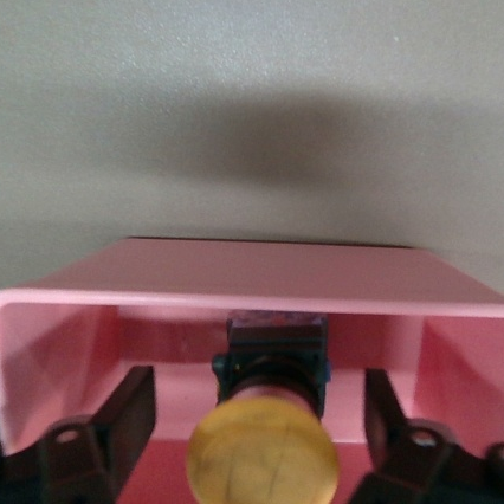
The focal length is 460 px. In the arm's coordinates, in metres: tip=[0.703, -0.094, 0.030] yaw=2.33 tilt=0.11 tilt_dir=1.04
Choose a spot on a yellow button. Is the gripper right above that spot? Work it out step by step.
Yellow button: at (259, 450)
Going straight down, the gripper lands at: (264, 343)
Offset right in the image ≈ 0.001 m
Offset up in the image ≈ 0.017 m, ignoring height (the point only appears below the landing spot because of the viewpoint)
Image right, in the arm's axes = (cos(yaw), sin(yaw)) = (cos(2.33), sin(2.33)) = (-0.688, 0.725)
Image up, in the arm's axes = (-sin(yaw), cos(yaw)) = (-0.725, -0.688)
Move = offset right * image right + offset up * image up = 0.001 * (-0.688, 0.725) + 0.017 * (-0.725, -0.688) = (-0.013, -0.011) m
New position = tip + move = (0.703, -0.094) + (-0.013, -0.011) = (0.690, -0.105) m
Distance to move = sqrt((-0.013)^2 + (-0.011)^2) = 0.017 m
Lined up (within 0.02 m)? 0.017 < 0.02, so yes
